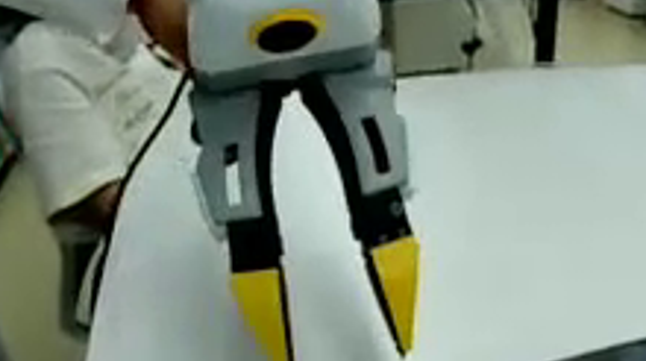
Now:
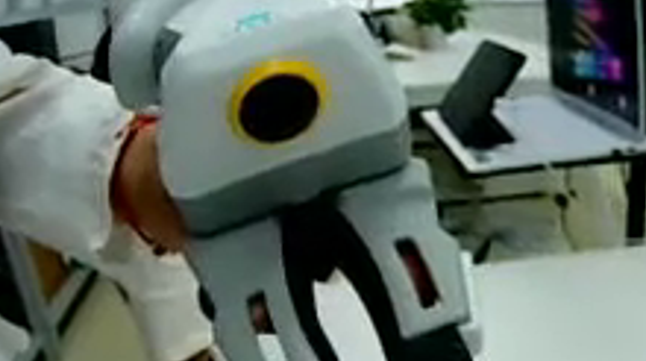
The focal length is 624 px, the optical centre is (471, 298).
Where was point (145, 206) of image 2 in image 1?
moved
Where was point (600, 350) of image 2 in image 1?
[501, 145]
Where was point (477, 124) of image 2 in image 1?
out of view
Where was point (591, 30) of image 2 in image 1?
out of view
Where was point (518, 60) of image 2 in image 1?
out of view
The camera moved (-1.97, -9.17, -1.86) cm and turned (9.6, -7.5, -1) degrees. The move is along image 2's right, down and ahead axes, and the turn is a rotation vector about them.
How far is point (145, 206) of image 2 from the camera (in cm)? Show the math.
In image 1: it moved, so can't triangulate
Depth: about 23.2 cm
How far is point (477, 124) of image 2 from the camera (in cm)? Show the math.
In image 1: out of view, so can't triangulate
Depth: about 83.7 cm
